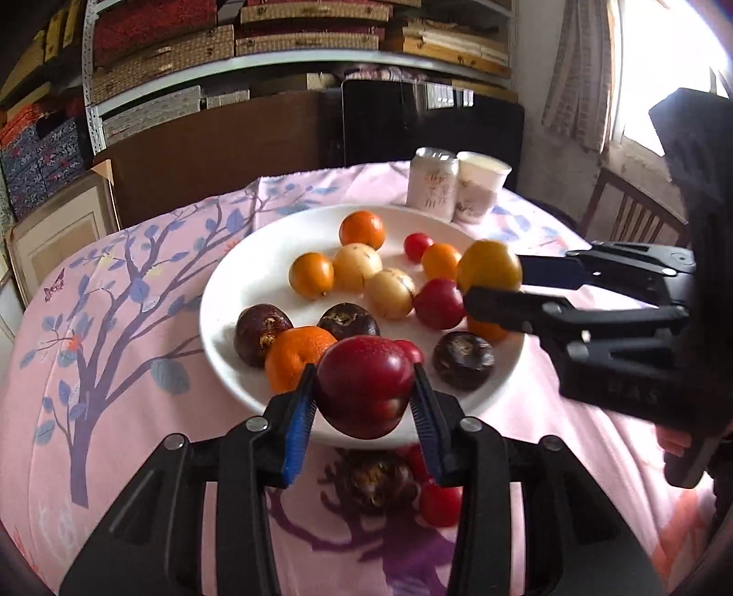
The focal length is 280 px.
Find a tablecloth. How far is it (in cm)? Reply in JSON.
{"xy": [137, 413], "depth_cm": 14.8}
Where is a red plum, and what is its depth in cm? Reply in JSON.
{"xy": [362, 383], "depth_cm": 9.2}
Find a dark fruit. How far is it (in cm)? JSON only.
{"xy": [373, 477], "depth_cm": 12.3}
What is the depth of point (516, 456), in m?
0.064
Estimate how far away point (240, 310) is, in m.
0.213
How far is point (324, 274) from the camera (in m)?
0.220
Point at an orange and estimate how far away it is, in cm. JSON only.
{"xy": [293, 355], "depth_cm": 14.4}
